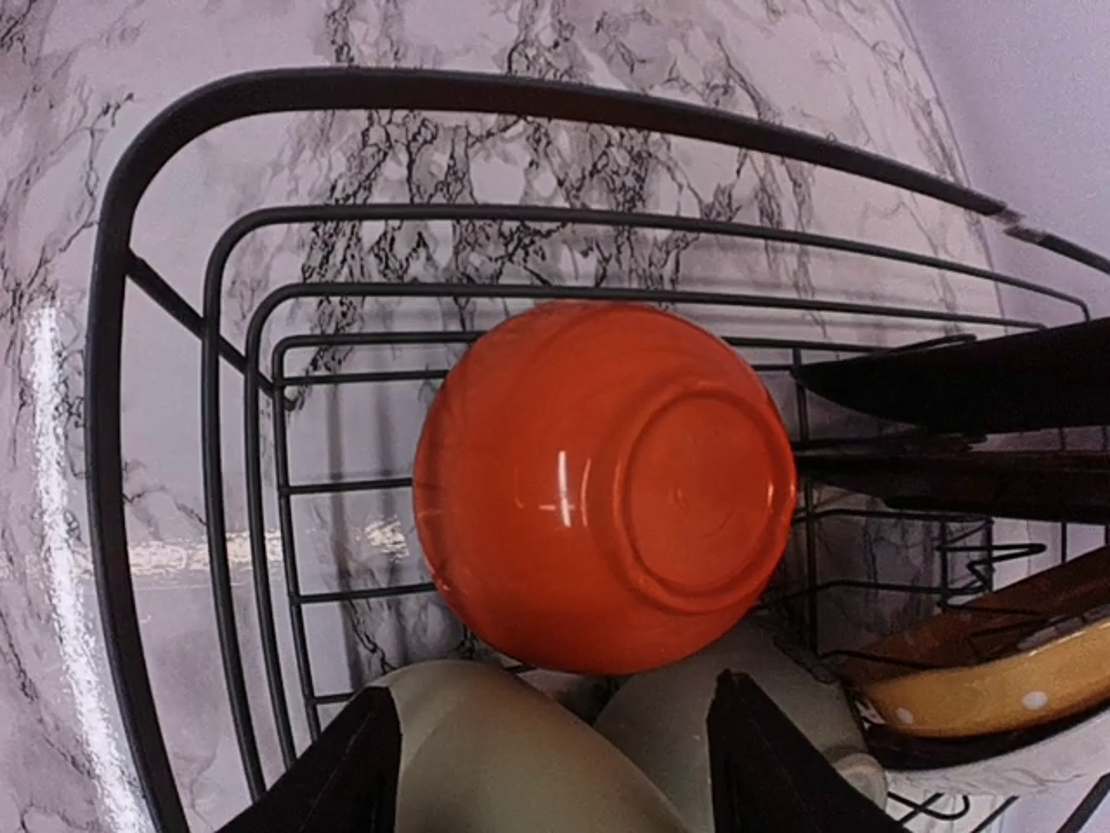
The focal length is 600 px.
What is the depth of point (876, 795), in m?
0.139
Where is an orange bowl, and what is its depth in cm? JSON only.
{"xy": [602, 478], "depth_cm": 12.6}
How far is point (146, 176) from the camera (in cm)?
6.8
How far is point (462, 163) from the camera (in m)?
0.203
